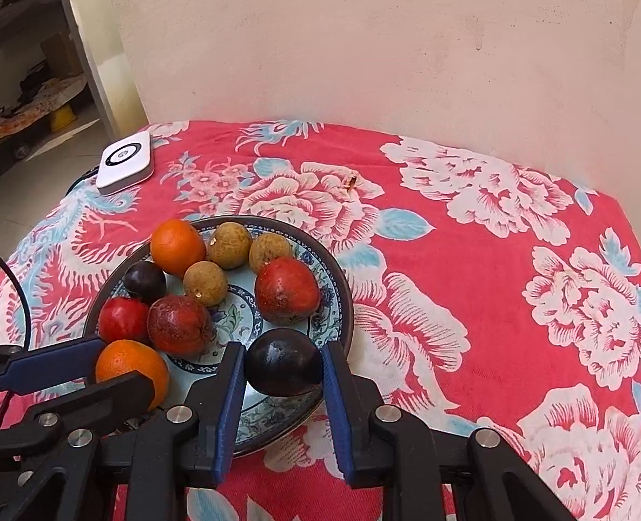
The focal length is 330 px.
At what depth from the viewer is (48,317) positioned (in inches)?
6.79

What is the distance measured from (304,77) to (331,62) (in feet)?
0.10

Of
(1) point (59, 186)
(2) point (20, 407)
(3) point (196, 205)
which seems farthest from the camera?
(1) point (59, 186)

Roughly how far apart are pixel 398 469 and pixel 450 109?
0.28 meters

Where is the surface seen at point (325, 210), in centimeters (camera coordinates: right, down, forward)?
(0.4, -3.4, 22.7)

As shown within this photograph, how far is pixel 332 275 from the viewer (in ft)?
0.57

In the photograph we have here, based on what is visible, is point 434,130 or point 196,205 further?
point 434,130

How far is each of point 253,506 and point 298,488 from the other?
2.1 cm

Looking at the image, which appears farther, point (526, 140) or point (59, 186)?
point (59, 186)

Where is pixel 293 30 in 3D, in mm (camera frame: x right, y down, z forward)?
(-19, -205, 246)

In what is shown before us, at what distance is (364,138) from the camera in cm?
29.1

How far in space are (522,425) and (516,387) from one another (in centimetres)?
2.1

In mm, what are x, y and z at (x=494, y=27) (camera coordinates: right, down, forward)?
(145, -185, 193)

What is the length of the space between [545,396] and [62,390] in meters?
0.26

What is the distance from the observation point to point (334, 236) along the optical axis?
0.21 m

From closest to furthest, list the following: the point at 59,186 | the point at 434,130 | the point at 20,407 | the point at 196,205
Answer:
the point at 20,407 < the point at 196,205 < the point at 434,130 < the point at 59,186

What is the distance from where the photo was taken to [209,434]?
70mm

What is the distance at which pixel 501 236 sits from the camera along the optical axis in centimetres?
20.8

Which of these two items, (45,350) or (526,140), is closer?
(45,350)

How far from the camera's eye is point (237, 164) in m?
0.28

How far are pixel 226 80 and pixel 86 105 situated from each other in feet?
9.58

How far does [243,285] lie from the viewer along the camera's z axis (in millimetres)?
185

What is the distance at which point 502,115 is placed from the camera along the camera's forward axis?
0.803 feet
